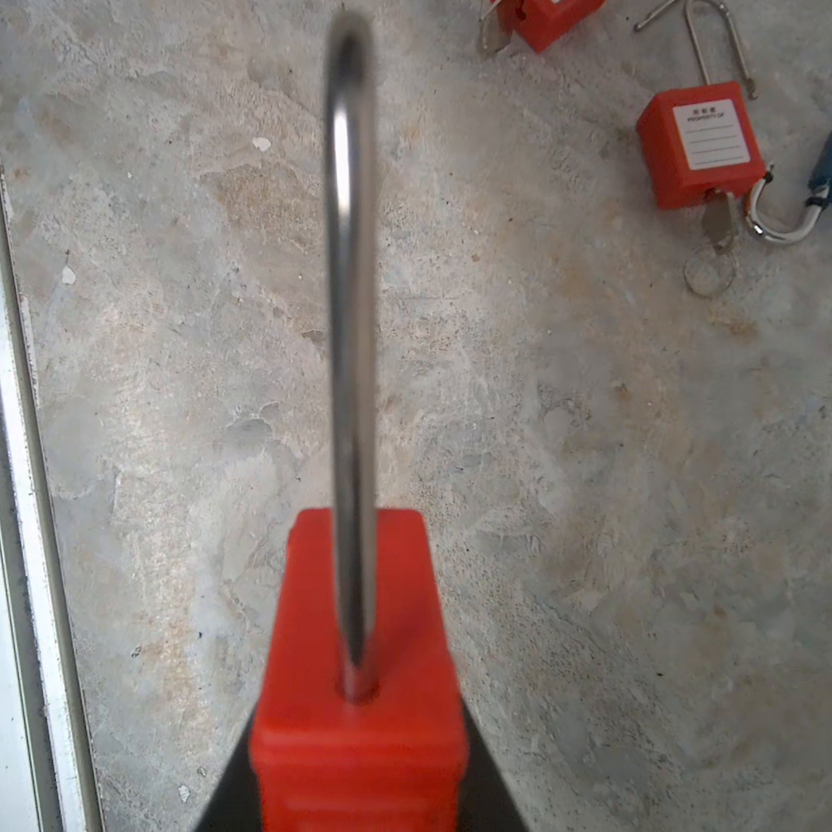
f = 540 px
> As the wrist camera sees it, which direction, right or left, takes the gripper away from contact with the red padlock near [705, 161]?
left
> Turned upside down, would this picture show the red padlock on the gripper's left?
yes
